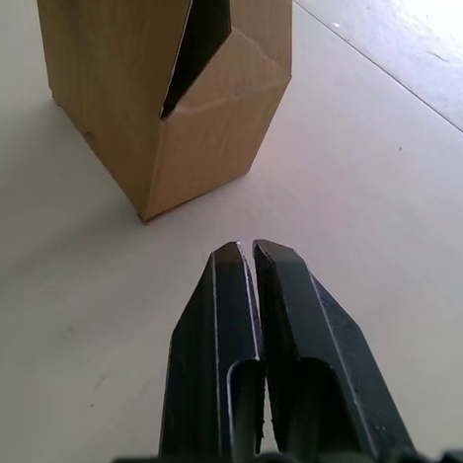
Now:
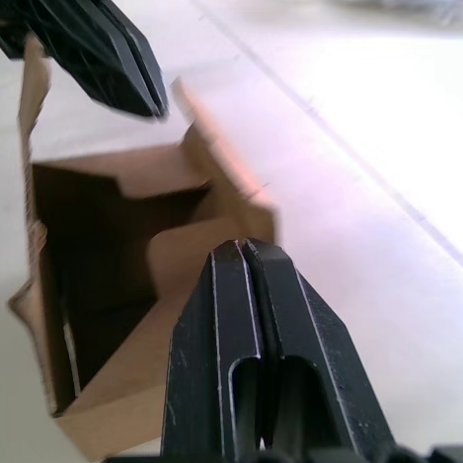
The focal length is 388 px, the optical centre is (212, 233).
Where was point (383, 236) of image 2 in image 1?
[326, 58]
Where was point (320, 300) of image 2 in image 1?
on the gripper
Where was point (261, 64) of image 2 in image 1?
out of view
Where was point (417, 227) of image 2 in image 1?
[349, 50]
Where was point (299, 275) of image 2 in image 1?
on the gripper
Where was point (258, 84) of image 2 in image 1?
out of view
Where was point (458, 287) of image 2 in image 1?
[384, 89]
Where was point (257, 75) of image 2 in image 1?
out of view
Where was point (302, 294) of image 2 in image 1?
on the gripper
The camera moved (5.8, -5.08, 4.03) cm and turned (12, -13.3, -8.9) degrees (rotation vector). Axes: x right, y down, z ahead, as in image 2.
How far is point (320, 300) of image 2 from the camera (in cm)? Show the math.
In image 1: it moves with the camera, so can't triangulate
Depth: about 7.0 cm
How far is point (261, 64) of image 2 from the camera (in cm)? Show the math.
In image 1: out of view, so can't triangulate
Depth: about 33.4 cm
